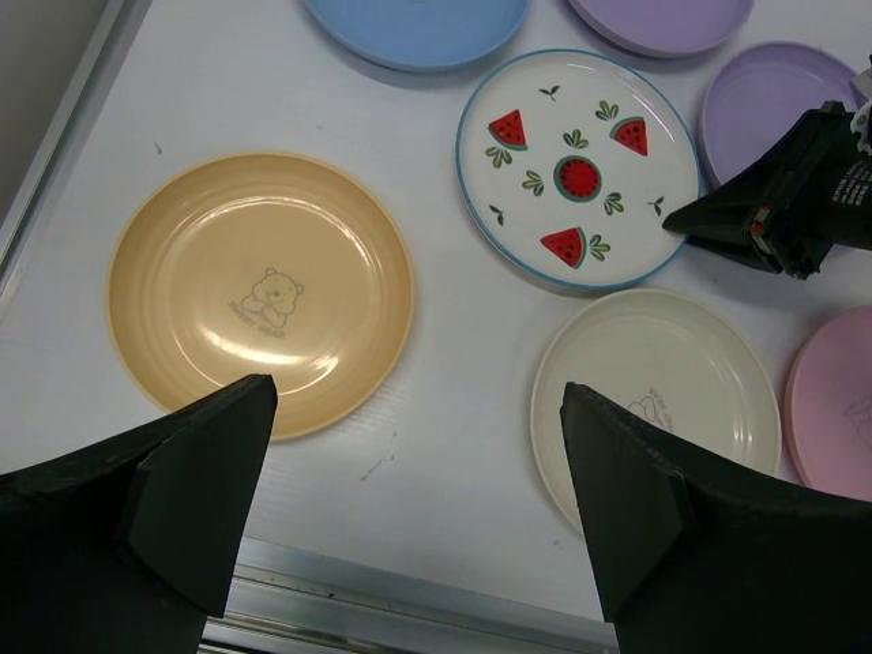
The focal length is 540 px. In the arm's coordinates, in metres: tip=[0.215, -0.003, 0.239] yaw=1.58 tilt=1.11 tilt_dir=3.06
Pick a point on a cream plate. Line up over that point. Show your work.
Cream plate: pixel (649, 348)
Spot straight below the gripper: (367, 426)
Gap right in the picture ≈ 0.217 m
Gap up in the picture ≈ 0.064 m
Picture right, in the arm's axes = (cos(yaw), sin(yaw)) = (cos(1.58), sin(1.58)) = (-0.009, 1.000)
Picture up, in the arm's axes = (-sin(yaw), cos(yaw)) = (-1.000, -0.009)
Move = gap right × picture right + gap up × picture up = 0.217 × (-0.009, 1.000) + 0.064 × (-1.000, -0.009) = (-0.066, 0.216) m
Goal = tip + move = (0.215, -0.003) + (-0.066, 0.216) = (0.149, 0.213) m
Distance to move = √((-0.066)² + 0.216²) = 0.226 m
Already lined up (within 0.02 m)? 0.226 ≥ 0.02, so no
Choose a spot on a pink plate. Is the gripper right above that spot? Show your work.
Pink plate: pixel (827, 398)
Spot straight below the gripper: (367, 426)
Gap right in the picture ≈ 0.376 m
Gap up in the picture ≈ 0.029 m
Picture right, in the arm's axes = (cos(yaw), sin(yaw)) = (cos(1.58), sin(1.58)) = (-0.009, 1.000)
Picture up, in the arm's axes = (-sin(yaw), cos(yaw)) = (-1.000, -0.009)
Move = gap right × picture right + gap up × picture up = 0.376 × (-0.009, 1.000) + 0.029 × (-1.000, -0.009) = (-0.032, 0.376) m
Goal = tip + move = (0.215, -0.003) + (-0.032, 0.376) = (0.183, 0.373) m
Distance to move = √((-0.032)² + 0.376²) = 0.377 m
Lined up (within 0.02 m)? 0.377 ≥ 0.02, so no
